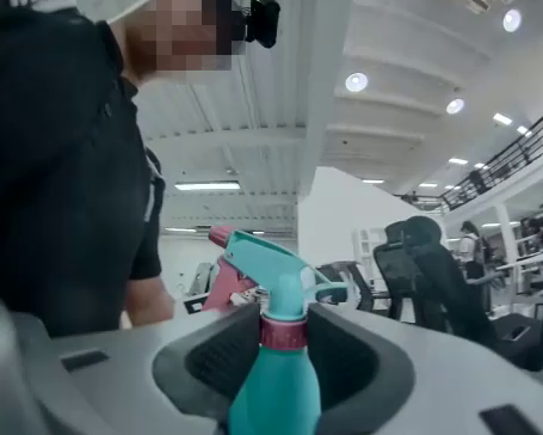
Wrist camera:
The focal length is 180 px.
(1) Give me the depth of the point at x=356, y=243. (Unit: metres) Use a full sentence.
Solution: The distance between the lens and the point at x=356, y=243 is 3.64 meters.
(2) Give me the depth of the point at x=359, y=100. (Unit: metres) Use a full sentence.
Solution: The distance between the lens and the point at x=359, y=100 is 4.42 meters.
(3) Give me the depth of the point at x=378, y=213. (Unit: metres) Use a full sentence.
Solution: The distance between the lens and the point at x=378, y=213 is 3.94 meters.
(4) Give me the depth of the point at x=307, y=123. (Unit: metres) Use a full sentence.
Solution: The distance between the lens and the point at x=307, y=123 is 1.80 meters.
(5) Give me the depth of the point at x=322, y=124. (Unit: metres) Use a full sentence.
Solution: The distance between the lens and the point at x=322, y=124 is 1.73 meters.
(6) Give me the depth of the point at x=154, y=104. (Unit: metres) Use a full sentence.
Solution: The distance between the lens and the point at x=154, y=104 is 1.78 meters.
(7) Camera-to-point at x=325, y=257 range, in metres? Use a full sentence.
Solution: Along the camera's viewing axis, the point at x=325, y=257 is 3.38 meters out.
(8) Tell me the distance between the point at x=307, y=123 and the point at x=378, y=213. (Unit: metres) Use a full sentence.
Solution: In the real scene, the point at x=307, y=123 and the point at x=378, y=213 are separated by 3.21 meters, point to point.
